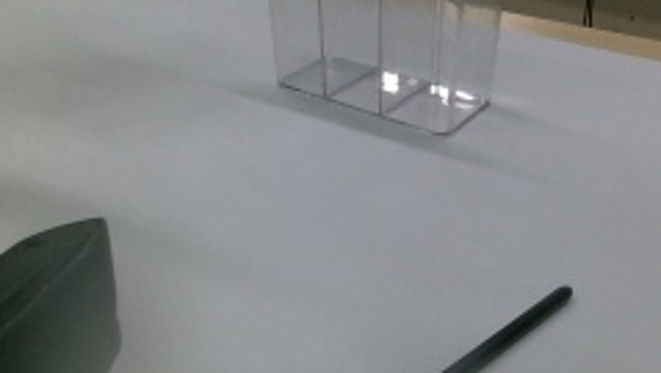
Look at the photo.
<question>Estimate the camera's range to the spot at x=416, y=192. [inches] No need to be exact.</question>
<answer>Around 11 in</answer>
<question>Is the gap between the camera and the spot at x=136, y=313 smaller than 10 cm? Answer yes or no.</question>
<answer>No</answer>
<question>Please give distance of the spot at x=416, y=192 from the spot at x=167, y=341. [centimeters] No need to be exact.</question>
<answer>Around 13 cm</answer>
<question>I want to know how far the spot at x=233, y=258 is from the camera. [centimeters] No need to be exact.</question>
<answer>Around 25 cm</answer>
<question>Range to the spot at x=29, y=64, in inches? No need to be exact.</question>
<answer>Around 17 in</answer>
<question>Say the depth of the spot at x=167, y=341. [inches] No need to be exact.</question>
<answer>Around 8 in</answer>
